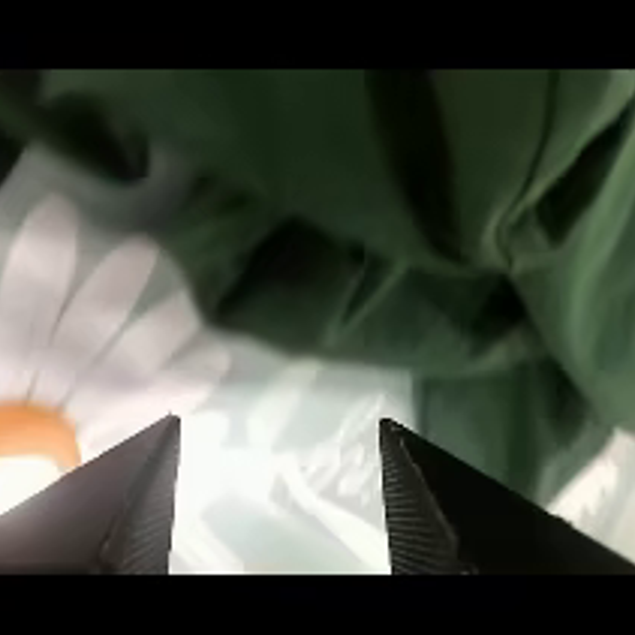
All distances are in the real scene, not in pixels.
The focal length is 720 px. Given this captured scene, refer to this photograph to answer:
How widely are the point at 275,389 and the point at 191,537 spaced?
0.047 meters

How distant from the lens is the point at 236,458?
0.654 ft

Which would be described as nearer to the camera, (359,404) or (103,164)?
(103,164)

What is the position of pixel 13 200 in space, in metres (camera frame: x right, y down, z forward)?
(-0.057, -0.022, 0.135)

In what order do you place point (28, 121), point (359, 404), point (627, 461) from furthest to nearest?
point (627, 461)
point (359, 404)
point (28, 121)

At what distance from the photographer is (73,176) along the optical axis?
5.57 inches

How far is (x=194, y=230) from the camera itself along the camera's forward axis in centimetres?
16.4

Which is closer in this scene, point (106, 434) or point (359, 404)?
point (106, 434)

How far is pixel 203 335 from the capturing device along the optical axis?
17.7cm

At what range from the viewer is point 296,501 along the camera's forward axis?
0.735ft

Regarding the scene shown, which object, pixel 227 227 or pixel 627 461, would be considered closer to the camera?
pixel 227 227

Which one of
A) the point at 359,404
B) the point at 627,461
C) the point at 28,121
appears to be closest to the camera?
the point at 28,121

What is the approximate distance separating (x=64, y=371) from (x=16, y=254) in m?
0.029

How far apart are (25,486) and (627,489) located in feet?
1.236

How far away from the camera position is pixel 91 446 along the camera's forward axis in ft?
0.544

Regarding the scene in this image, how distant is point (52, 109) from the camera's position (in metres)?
0.133

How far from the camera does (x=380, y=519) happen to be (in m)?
0.261

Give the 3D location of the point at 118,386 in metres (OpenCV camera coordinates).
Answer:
(-0.046, 0.016, 0.165)

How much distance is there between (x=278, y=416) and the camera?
0.205 meters

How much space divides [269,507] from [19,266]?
0.363 feet

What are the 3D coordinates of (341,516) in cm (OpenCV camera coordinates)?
(0.8, 6.7, 24.3)

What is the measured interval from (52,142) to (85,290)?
3.2cm

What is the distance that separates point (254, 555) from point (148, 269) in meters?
0.104
